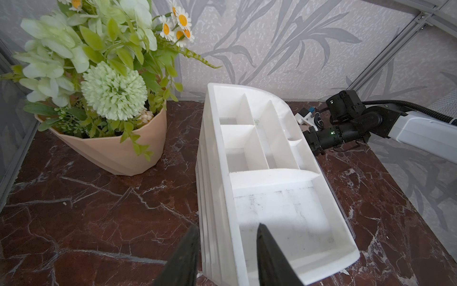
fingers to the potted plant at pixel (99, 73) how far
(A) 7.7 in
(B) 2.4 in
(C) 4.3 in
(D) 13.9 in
(A)

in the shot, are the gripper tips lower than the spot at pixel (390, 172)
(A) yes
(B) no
(A)

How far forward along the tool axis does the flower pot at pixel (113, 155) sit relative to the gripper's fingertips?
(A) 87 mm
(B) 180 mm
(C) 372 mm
(B)

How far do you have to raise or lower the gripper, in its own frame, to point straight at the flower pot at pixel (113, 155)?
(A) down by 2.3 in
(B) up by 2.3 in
(A)

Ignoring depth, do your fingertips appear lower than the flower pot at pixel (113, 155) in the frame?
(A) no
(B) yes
(B)

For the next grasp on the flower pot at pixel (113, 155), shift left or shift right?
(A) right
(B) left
(B)

